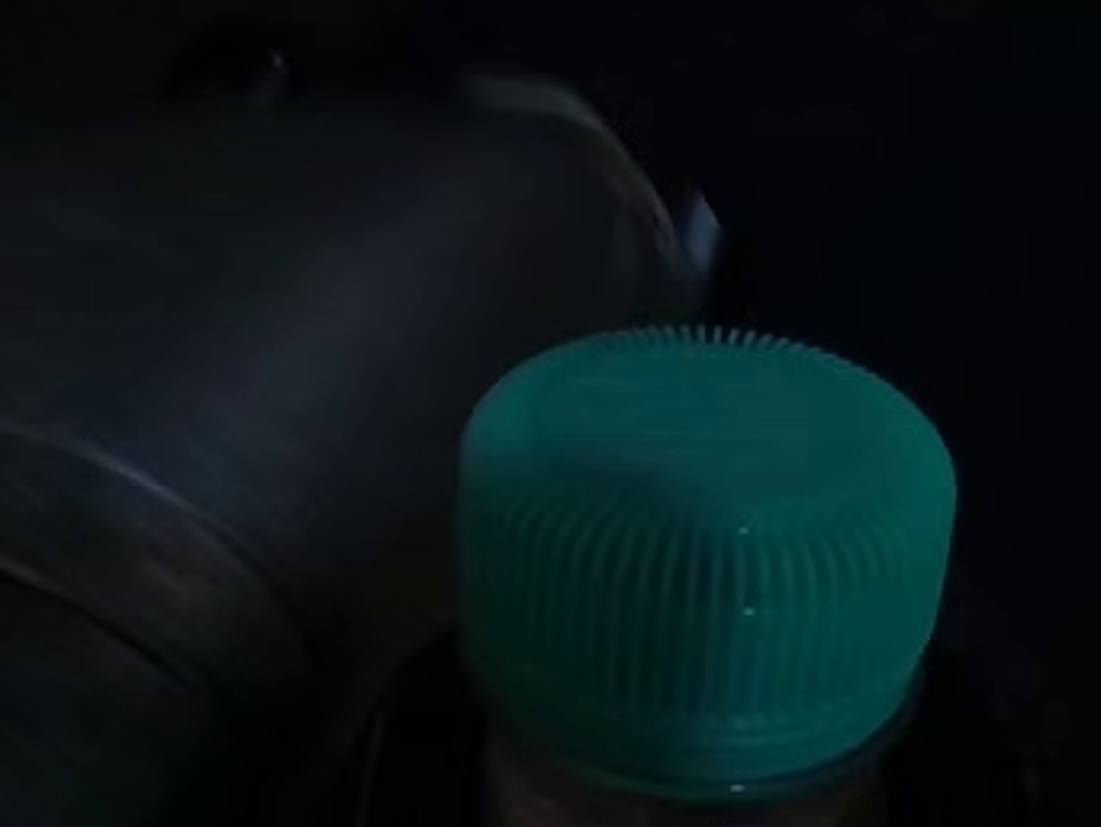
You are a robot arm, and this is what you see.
The real-world width of the ribbed green cap is close to 1.1 inches.
By my estimate, the ribbed green cap is 2.8 inches from the camera.
